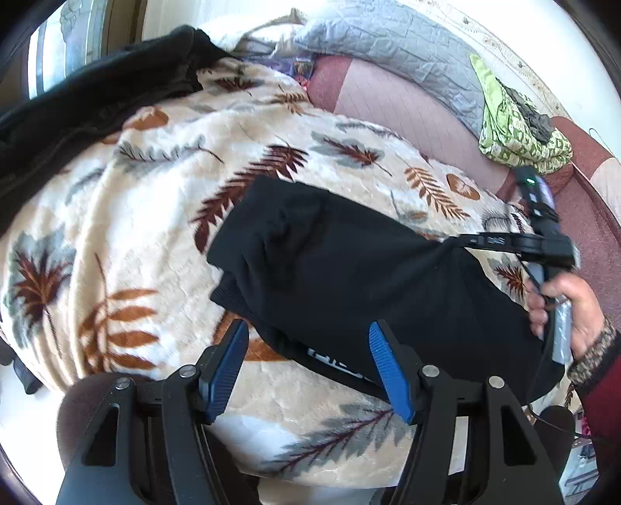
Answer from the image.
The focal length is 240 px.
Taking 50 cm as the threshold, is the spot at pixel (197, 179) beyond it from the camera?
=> nope
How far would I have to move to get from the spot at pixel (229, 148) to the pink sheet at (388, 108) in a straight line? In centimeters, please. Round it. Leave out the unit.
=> 50
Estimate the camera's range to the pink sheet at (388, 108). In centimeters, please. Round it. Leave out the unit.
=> 54
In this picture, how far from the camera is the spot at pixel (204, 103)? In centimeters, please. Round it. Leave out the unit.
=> 37
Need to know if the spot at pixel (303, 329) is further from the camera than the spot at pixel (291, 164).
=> nope
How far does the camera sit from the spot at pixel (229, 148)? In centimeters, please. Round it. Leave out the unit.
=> 27
